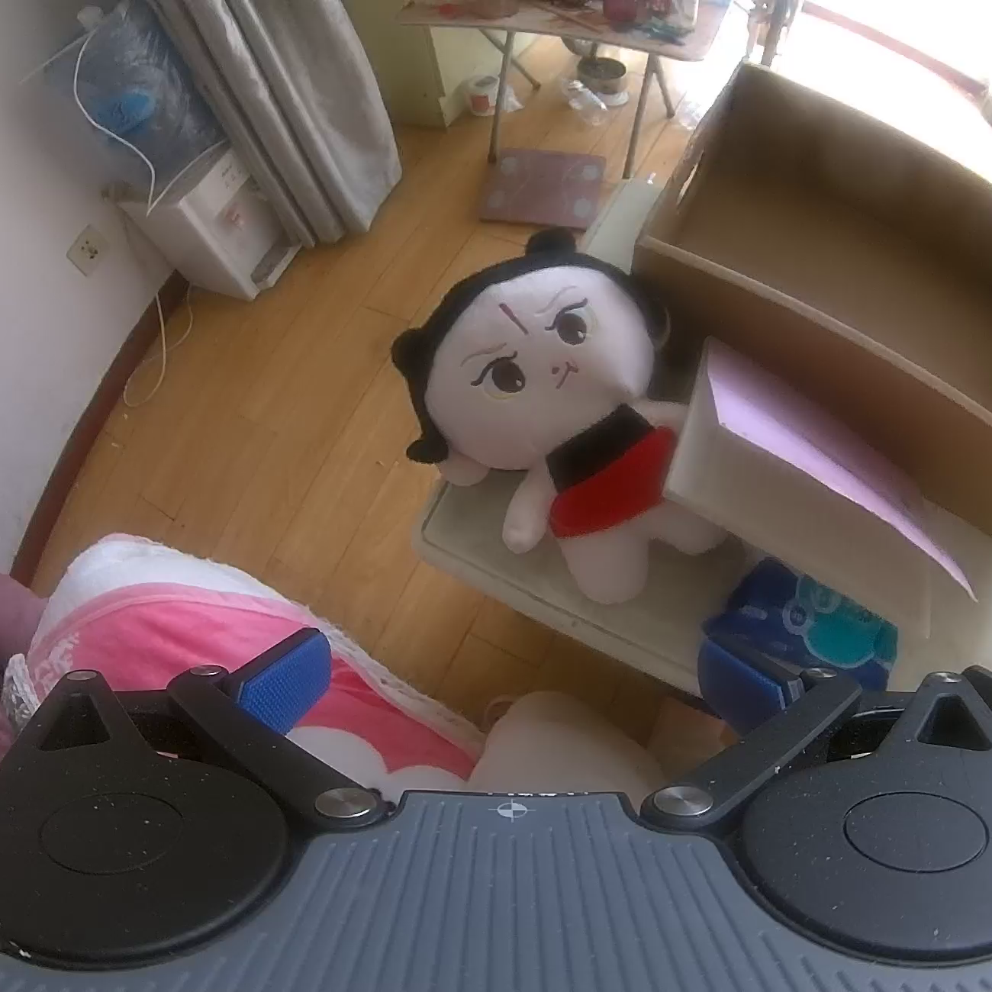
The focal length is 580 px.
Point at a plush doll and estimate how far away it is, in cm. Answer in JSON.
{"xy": [527, 370], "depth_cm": 28.9}
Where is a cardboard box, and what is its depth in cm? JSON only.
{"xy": [807, 236], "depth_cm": 39.4}
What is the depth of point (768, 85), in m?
0.33
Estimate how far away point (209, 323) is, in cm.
102.9
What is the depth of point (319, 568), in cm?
89.4
